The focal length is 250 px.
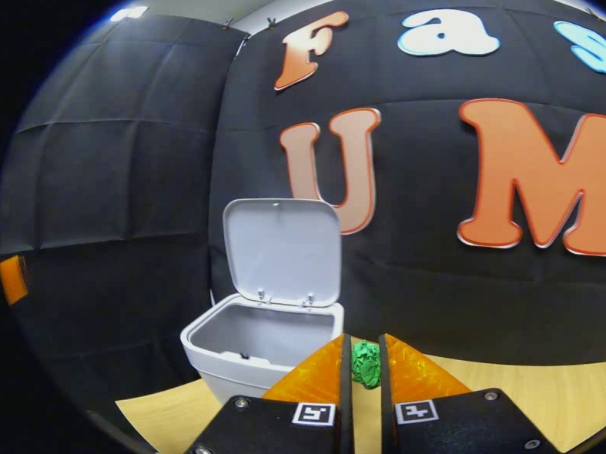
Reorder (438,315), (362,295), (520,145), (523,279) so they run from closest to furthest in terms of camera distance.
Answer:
1. (520,145)
2. (523,279)
3. (438,315)
4. (362,295)

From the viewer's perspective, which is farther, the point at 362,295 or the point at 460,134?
the point at 362,295

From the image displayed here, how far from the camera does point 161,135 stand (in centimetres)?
62.3

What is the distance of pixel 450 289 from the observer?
0.423m

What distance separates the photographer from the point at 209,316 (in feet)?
1.112

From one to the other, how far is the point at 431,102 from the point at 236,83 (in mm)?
721

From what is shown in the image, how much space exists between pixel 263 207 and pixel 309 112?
0.354 metres

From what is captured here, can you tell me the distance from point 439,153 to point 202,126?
777 millimetres

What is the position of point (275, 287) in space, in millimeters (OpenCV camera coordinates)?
(-51, 118, 415)

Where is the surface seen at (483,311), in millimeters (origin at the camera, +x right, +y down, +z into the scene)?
(366, 204, 379)

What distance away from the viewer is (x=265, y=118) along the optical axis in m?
0.691

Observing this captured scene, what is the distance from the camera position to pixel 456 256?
0.401 meters

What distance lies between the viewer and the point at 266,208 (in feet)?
1.294

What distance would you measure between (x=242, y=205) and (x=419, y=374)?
374 mm

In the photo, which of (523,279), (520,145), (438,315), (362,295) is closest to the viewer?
(520,145)

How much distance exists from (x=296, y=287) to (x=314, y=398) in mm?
334

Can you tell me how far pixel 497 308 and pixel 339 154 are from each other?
51.8 cm

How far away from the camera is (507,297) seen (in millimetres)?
337

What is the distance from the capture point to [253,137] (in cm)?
72.7

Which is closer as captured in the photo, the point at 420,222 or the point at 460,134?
the point at 460,134

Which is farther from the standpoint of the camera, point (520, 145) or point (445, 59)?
point (445, 59)

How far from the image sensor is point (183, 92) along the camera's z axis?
652 mm

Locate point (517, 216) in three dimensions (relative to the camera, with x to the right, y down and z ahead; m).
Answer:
(0.365, -0.025, 0.303)
